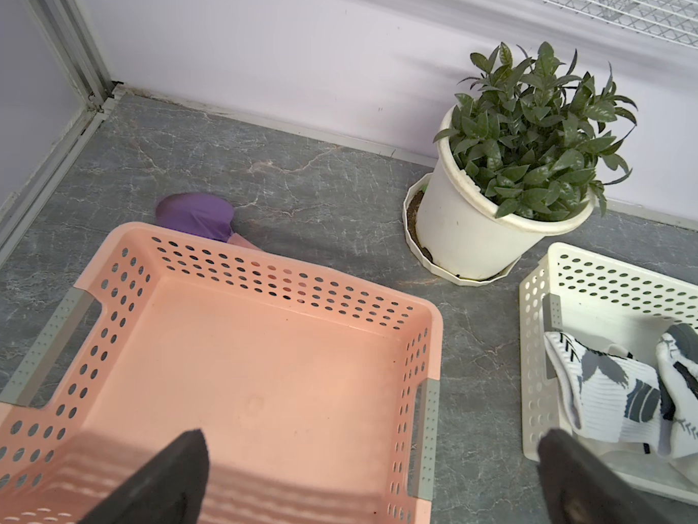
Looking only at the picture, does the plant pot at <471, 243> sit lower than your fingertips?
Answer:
no
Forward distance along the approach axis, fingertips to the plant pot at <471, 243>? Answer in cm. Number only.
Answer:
26.9
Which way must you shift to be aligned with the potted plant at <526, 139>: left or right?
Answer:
right
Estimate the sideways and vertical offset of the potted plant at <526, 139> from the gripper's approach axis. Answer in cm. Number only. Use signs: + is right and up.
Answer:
(15.2, 3.4)
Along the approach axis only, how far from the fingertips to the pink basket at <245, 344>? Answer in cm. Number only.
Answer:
20.9
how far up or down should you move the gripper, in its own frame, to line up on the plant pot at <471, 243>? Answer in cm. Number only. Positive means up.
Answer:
-6.5
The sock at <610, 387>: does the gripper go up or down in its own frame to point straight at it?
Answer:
down
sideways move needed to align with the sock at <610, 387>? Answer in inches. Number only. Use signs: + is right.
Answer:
9.6
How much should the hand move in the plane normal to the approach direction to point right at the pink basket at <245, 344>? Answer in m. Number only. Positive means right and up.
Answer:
(-0.122, -0.143)
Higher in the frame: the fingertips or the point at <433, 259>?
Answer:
the point at <433, 259>
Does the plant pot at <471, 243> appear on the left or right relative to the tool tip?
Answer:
right
